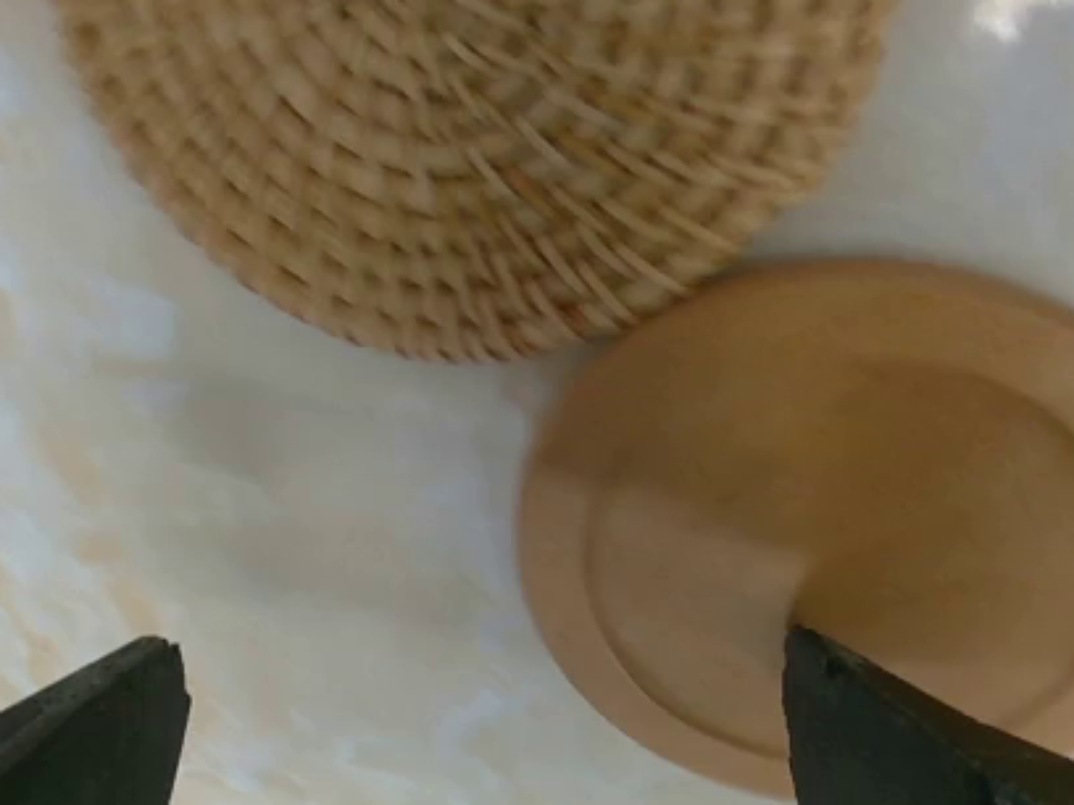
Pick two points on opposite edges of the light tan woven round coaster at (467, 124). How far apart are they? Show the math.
Physical size ≈ 9.3 cm
Edges: (109, 127), (846, 127)
Apparent size = 846 - 109 = 737 px
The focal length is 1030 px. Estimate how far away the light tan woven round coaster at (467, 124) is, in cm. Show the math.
Depth = focal length · physical size / apparent size = 1030 · 9.3 / 737 = 13.0 cm
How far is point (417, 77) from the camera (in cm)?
12.3
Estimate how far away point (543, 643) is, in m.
0.168
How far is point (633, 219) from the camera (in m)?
0.124
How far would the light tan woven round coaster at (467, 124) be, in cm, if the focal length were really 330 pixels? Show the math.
Depth = focal length · physical size / apparent size = 330 · 9.3 / 737 = 4.2 cm
